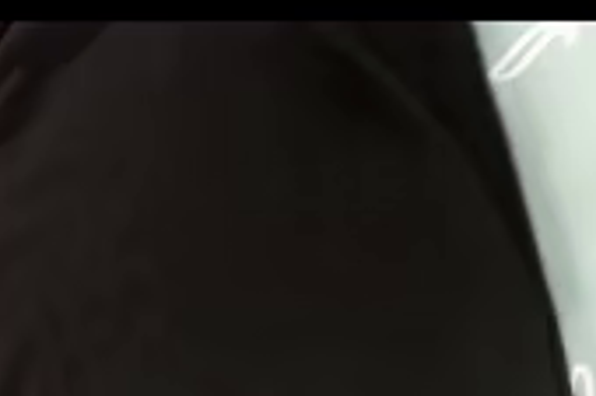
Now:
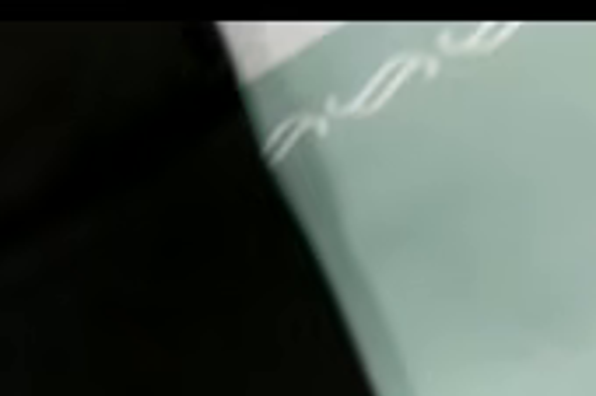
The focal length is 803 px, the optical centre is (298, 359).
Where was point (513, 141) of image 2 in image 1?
out of view
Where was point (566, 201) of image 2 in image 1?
out of view
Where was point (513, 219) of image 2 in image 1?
out of view
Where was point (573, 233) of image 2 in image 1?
out of view
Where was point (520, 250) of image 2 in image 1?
out of view
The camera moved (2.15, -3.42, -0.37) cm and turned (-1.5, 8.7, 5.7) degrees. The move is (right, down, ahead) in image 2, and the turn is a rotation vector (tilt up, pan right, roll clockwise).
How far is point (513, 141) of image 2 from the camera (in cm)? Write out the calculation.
Same point in image 1: out of view, so can't triangulate
Estimated depth ≈ 19.8 cm
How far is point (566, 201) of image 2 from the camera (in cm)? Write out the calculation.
Same point in image 1: out of view, so can't triangulate
Estimated depth ≈ 19.5 cm
